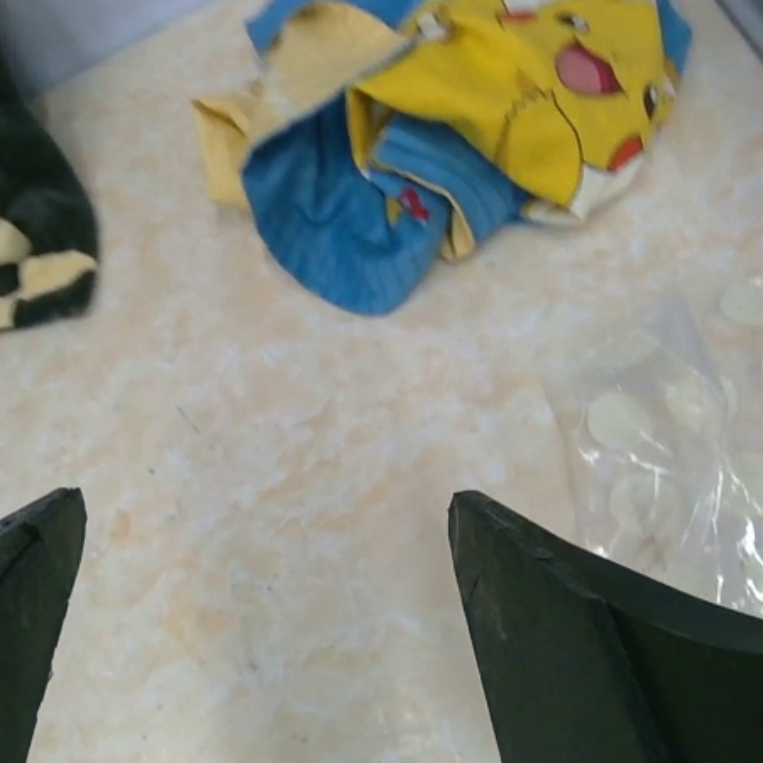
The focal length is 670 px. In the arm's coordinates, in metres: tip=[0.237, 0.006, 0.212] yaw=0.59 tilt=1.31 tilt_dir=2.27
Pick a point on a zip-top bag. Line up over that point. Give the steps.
Zip-top bag: at (701, 459)
Going straight down, the gripper lands at: (431, 608)
Gap right in the image ≈ 0.130 m
Gap up in the image ≈ 0.060 m
Image right, in the arm's axes = (cos(yaw), sin(yaw)) = (cos(0.59), sin(0.59)) = (0.831, 0.556)
Image up, in the arm's axes = (-sin(yaw), cos(yaw)) = (-0.556, 0.831)
Move = gap right * image right + gap up * image up = 0.130 * (0.831, 0.556) + 0.060 * (-0.556, 0.831) = (0.075, 0.122) m
New position = tip + move = (0.237, 0.006) + (0.075, 0.122) = (0.312, 0.128) m
Distance to move = sqrt(0.075^2 + 0.122^2) = 0.143 m
Lined up to begin with (within 0.02 m)? 0.143 >= 0.02, so no
